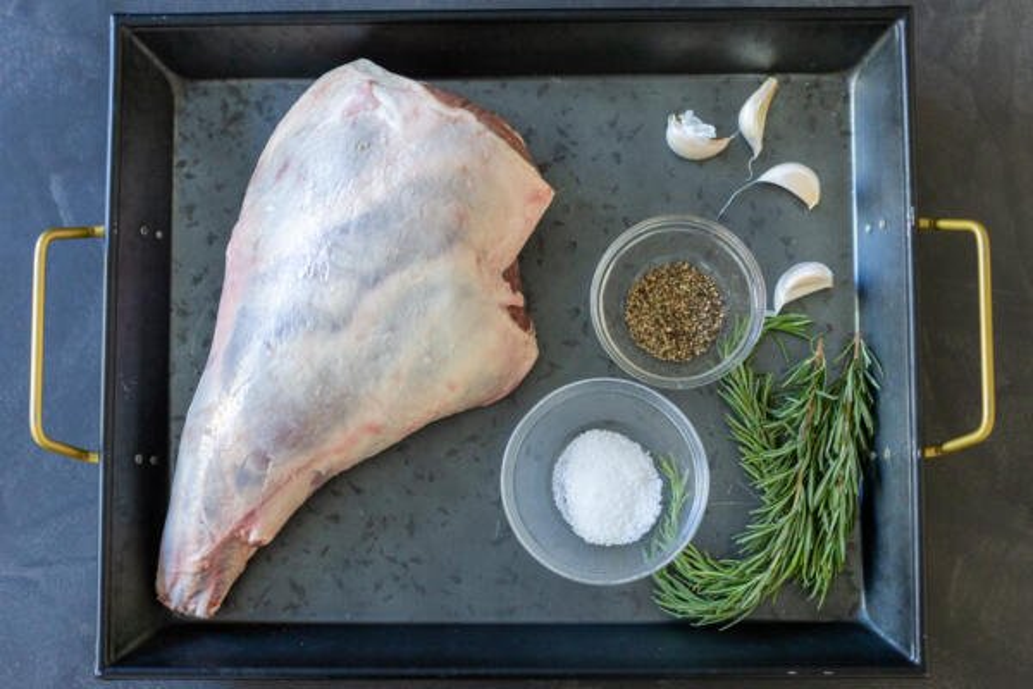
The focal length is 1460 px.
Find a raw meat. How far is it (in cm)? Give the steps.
Location: (348, 309)
Edges: (178, 608), (467, 107)
Span in the image = √((467 − 178)² + (608 − 107)²) = 578 px
True span ≈ 30.6 cm
Distance from the camera = focal length × true span ÷ span in the image = 1460 × 30.6 ÷ 578 = 77.3 cm
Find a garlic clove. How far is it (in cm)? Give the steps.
Location: (787, 181)
Edges: (729, 197), (818, 180)
Span in the image = √((818 − 729)² + (197 − 180)²) = 91 px
True span ≈ 5.2 cm
Distance from the camera = focal length × true span ÷ span in the image = 1460 × 5.2 ÷ 91 = 83.4 cm
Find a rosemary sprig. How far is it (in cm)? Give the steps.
Location: (785, 479)
Edges: (727, 624), (854, 338)
Span in the image = √((854 − 727)² + (624 − 338)²) = 313 px
True span ≈ 17.3 cm
Distance from the camera = focal length × true span ÷ span in the image = 1460 × 17.3 ÷ 313 = 80.7 cm
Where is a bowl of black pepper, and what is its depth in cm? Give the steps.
Location: (677, 302)
Edges: (591, 305), (765, 297)
Span in the image = √((765 − 591)² + (305 − 297)²) = 174 px
True span ≈ 9.9 cm
Distance from the camera = focal length × true span ÷ span in the image = 1460 × 9.9 ÷ 174 = 83.1 cm
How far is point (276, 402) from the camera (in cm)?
76.7
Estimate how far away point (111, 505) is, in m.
0.780
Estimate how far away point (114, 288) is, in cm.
78.2
